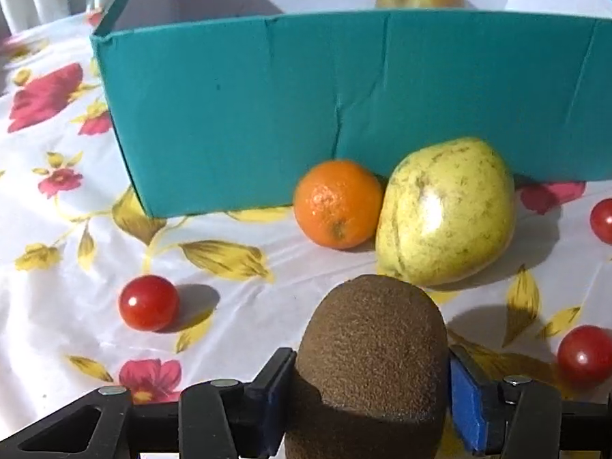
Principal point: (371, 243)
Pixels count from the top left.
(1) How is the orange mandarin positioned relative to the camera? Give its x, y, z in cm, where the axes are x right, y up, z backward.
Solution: (-1.2, 1.5, -22.7)
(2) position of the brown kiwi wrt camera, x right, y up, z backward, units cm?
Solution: (0.1, -3.2, -11.9)
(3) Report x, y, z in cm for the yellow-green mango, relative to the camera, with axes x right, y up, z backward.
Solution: (3.2, 1.1, -20.5)
